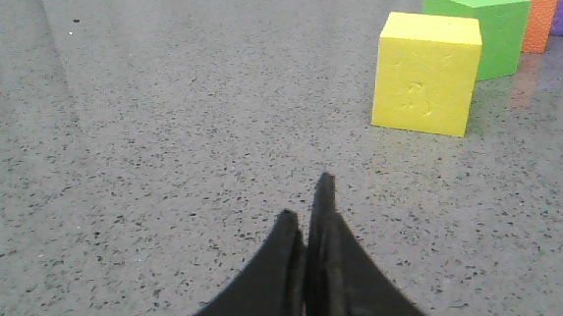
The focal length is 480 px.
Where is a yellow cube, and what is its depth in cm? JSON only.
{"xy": [428, 53], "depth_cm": 28.9}
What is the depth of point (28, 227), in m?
0.223
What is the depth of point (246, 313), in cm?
7.2
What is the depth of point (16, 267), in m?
0.200
